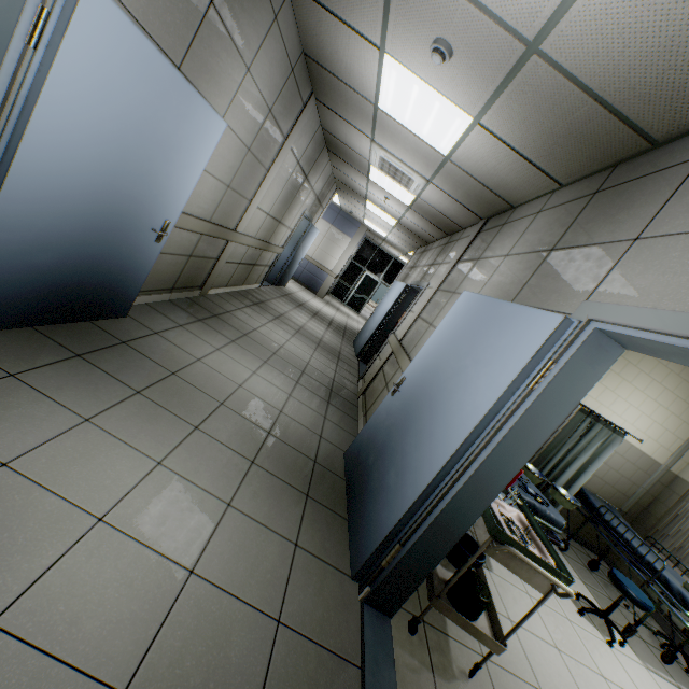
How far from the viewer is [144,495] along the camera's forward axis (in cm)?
188

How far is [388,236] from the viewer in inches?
475

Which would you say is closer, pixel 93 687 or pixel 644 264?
pixel 93 687

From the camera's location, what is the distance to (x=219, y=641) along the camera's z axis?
150 centimetres

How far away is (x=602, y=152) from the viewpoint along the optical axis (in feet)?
8.04

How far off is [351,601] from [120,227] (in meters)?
3.05

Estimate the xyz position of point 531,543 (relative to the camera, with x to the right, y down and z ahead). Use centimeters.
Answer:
(118, 126, 218)

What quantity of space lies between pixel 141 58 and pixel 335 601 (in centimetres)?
336

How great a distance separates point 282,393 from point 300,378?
0.80 meters

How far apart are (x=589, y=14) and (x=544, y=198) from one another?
1.91 metres

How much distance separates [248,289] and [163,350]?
4.60m

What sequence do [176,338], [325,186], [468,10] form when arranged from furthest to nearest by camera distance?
[325,186] > [176,338] > [468,10]

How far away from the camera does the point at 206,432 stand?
264 cm

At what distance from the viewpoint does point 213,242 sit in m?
4.71

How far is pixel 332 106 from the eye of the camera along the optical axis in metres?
4.70

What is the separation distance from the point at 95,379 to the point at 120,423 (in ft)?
1.51

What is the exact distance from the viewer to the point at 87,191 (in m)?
2.21

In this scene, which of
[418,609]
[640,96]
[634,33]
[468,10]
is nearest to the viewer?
[634,33]

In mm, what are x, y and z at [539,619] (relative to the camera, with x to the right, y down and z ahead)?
(1771, 2494, 3123)

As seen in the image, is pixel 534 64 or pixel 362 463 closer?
pixel 534 64

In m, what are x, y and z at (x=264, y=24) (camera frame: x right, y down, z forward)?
(-0.70, -2.79, 3.00)

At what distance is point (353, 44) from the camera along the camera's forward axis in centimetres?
312

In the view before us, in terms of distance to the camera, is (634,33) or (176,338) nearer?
(634,33)
